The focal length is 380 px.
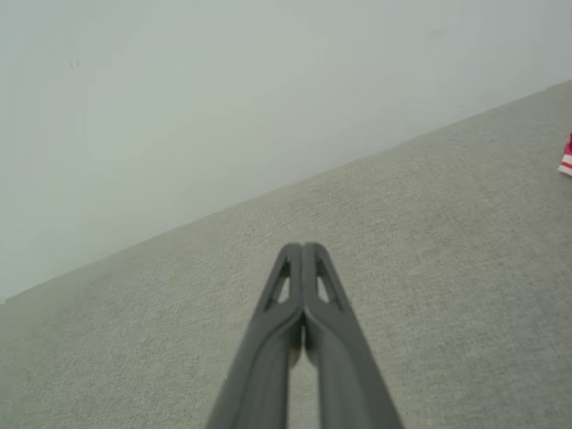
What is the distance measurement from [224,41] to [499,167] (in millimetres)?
458

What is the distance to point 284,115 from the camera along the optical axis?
2.114 feet

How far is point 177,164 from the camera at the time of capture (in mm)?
710

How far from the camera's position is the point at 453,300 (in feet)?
0.719

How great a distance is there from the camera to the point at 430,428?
170 millimetres

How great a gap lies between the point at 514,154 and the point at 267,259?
0.769 ft

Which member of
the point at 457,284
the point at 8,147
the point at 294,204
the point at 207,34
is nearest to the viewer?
the point at 457,284

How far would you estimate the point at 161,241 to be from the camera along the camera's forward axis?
20.23 inches

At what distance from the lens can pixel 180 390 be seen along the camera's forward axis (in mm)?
253

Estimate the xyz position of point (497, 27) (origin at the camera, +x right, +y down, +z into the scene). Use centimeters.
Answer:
(31.0, -27.5, 54.5)

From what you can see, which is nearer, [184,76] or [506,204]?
[506,204]

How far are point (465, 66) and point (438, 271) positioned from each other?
0.463 metres

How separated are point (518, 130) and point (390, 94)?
11.33 inches

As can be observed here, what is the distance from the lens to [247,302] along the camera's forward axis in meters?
0.298

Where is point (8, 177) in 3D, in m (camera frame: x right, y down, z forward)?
(-0.557, -0.075, 0.762)

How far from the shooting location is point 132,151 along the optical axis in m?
0.706

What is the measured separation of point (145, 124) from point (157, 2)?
19.6 cm

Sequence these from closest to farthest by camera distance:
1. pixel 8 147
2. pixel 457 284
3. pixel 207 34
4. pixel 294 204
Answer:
pixel 457 284, pixel 294 204, pixel 207 34, pixel 8 147

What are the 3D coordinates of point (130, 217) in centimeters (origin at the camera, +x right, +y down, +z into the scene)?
(-32.2, 0.7, 78.4)

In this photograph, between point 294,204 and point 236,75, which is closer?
point 294,204

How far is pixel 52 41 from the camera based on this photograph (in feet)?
2.037

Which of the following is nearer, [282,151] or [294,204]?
[294,204]

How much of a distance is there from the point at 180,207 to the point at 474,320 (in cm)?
64.3
